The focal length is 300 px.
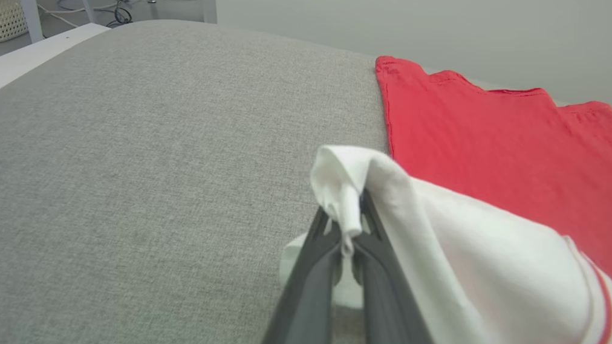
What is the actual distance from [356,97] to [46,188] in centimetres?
24.9

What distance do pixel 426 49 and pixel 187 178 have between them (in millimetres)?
581

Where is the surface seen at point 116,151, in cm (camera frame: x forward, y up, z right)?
(21.4, 1.4, -13.0)

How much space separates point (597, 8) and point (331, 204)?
0.731m

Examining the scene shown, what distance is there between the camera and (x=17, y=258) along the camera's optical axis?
0.159 metres

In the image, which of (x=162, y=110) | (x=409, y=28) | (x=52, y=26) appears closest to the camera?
(x=162, y=110)

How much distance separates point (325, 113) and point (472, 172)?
0.135 metres

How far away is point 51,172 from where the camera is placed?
0.198 meters

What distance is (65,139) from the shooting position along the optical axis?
22.0cm

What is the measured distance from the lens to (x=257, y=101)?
270 mm

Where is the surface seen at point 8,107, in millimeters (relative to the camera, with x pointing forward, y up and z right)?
(249, 52, -237)

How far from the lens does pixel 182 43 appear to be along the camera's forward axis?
34.8cm

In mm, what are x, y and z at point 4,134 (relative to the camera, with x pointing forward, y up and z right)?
(223, 27, -215)

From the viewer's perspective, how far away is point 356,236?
0.247 ft

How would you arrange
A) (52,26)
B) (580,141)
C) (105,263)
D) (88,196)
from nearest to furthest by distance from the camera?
1. (105,263)
2. (88,196)
3. (580,141)
4. (52,26)

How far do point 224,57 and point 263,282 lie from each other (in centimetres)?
25.5

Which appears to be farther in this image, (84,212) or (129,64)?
(129,64)

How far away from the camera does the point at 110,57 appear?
0.315 meters

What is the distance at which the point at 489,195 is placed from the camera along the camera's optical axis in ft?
0.705

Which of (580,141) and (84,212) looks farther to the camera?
(580,141)

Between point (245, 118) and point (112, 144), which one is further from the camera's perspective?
point (245, 118)

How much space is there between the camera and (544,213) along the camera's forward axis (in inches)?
8.21

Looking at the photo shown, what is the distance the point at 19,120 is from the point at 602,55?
0.891 metres
